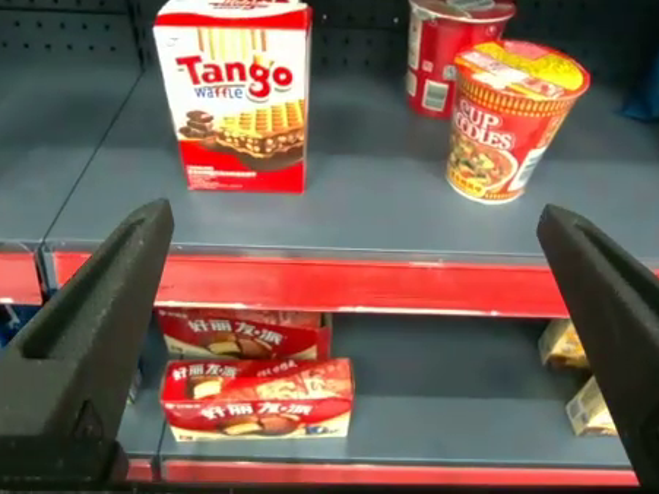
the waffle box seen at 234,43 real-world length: 0.141m
